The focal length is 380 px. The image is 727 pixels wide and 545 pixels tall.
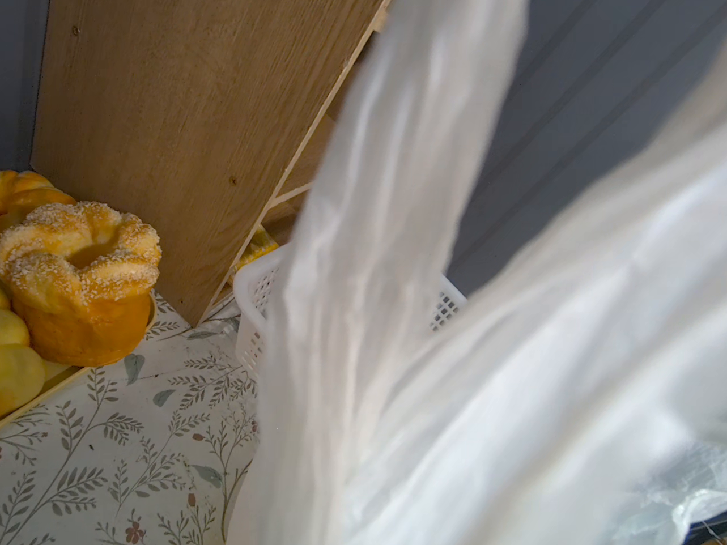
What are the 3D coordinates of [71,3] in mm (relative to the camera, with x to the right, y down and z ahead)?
(-254, -219, 306)

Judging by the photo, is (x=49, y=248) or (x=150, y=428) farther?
(x=150, y=428)

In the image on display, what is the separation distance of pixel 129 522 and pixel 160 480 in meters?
0.035

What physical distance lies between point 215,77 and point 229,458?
31.1 centimetres

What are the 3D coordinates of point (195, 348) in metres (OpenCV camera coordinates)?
(-0.181, 0.077, 0.383)

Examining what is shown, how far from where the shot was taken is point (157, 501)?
277 millimetres

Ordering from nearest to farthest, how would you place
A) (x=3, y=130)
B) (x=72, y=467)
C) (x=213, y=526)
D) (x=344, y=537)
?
(x=344, y=537), (x=72, y=467), (x=213, y=526), (x=3, y=130)

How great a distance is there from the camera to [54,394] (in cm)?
27.3

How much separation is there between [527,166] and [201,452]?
0.548m

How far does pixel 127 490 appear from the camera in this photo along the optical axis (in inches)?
10.53

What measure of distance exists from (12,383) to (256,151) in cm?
23.8

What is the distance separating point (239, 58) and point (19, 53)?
22.6 cm

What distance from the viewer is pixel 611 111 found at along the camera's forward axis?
54.6 cm

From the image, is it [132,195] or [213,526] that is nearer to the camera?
[213,526]

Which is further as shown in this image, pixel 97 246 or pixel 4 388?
pixel 97 246

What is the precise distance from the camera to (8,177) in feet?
1.058

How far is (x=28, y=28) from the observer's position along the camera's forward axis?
0.309 metres

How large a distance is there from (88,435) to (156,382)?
7.2cm

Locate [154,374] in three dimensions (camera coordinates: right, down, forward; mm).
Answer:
(-202, 92, 338)

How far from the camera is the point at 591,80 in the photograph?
1.771ft

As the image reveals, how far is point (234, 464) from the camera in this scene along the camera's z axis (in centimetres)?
33.5

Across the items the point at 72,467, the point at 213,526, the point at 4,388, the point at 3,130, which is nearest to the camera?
the point at 4,388

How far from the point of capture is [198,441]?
32.6cm
